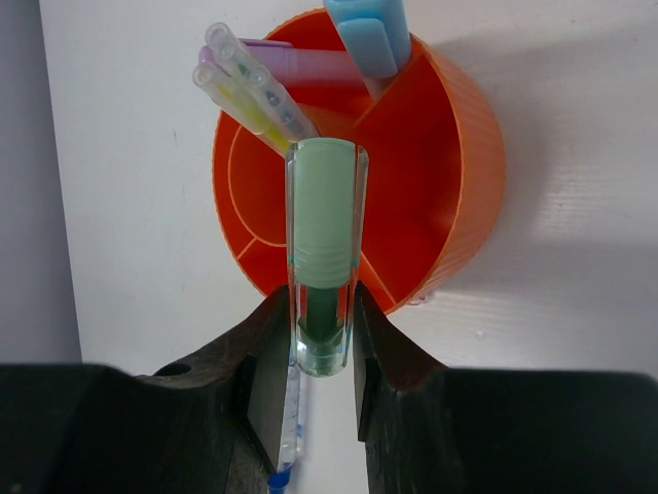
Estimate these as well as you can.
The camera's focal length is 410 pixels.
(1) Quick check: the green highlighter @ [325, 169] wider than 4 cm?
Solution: No.
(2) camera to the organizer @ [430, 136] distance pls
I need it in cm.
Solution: Roughly 21.7 cm.
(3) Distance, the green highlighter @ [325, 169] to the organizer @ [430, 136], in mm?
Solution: That's roughly 111 mm.
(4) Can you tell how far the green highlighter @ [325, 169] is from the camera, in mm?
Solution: Maybe 127 mm.
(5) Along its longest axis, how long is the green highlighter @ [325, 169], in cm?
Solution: 8.3 cm or so.
